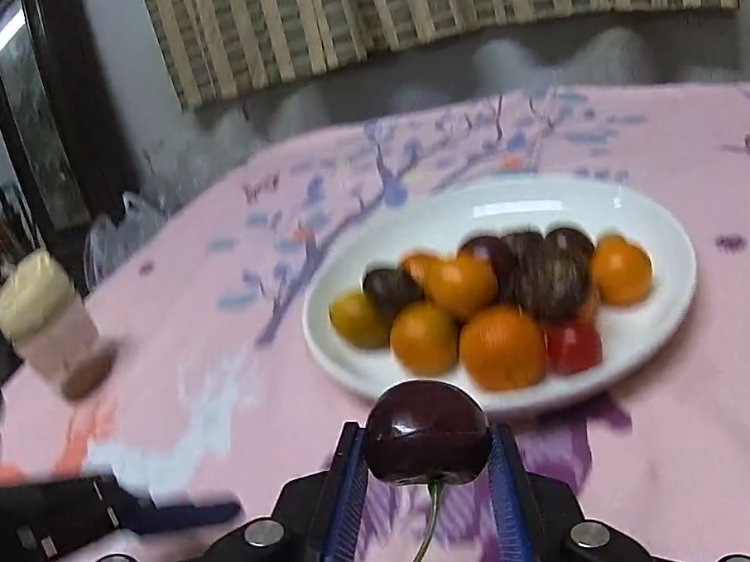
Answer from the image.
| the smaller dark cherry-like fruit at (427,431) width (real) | 0.029 meters. |
